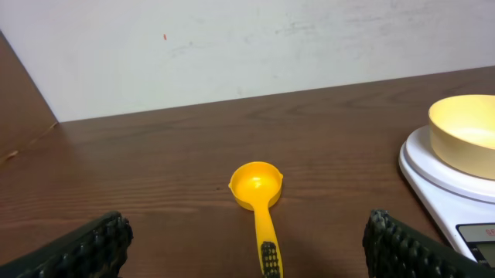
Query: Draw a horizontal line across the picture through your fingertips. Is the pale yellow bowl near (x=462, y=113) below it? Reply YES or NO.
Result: NO
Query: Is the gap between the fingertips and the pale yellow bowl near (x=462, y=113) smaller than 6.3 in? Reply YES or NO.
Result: NO
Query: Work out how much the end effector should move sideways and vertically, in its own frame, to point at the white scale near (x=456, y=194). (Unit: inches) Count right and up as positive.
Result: [8.5, -3.6]
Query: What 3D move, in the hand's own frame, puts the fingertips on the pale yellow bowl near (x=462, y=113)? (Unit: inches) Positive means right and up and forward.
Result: [10.4, -1.3, 8.7]
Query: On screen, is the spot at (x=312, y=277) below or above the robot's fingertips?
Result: below
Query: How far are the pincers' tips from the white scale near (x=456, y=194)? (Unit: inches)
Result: 10.7
